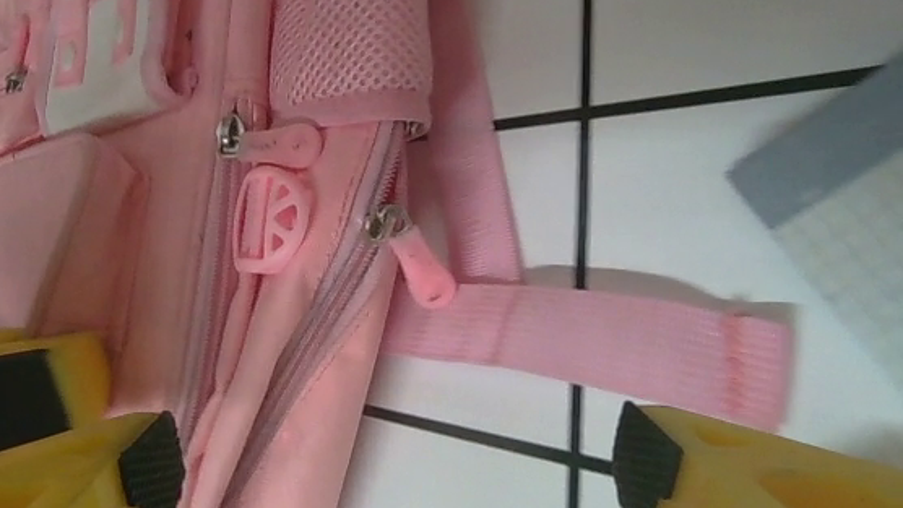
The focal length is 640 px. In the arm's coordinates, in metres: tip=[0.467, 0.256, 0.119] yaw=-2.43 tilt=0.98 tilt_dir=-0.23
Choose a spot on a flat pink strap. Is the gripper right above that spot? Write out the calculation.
Flat pink strap: pixel (595, 348)
Where the gripper would land: (656, 413)
Gap right in the image: about -0.014 m
Gap up in the image: about 0.017 m
Image right, in the arm's axes = (cos(yaw), sin(yaw)) = (cos(-2.43), sin(-2.43)) = (-0.757, -0.653)
Image up, in the arm's axes = (-sin(yaw), cos(yaw)) = (0.653, -0.757)
Move = gap right * image right + gap up * image up = -0.014 * (-0.757, -0.653) + 0.017 * (0.653, -0.757) = (0.022, -0.004) m
Target = tip + move = (0.467, 0.256) + (0.022, -0.004) = (0.489, 0.252) m
Length of the move = sqrt(0.022^2 + (-0.004)^2) = 0.022 m
Lined up (within 0.02 m)? 0.022 >= 0.02, so no
